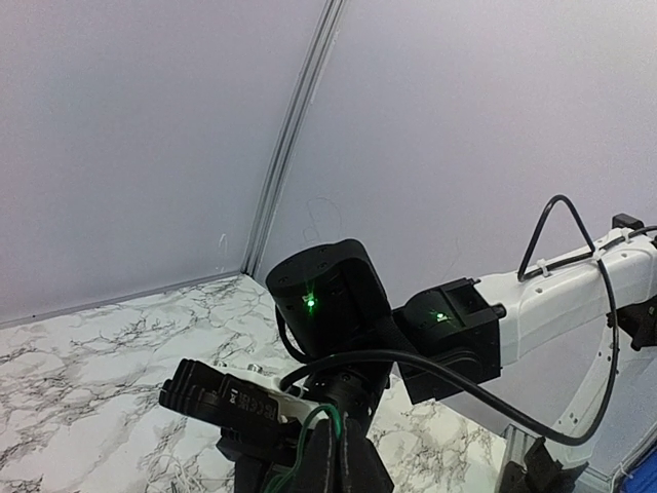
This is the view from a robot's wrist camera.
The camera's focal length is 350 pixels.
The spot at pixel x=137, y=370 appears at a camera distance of 17.3 inches.
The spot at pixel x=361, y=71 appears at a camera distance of 26.5 inches.
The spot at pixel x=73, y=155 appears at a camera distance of 16.0 inches.
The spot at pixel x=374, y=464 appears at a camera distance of 2.6 inches.
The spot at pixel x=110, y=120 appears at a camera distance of 17.1 inches.
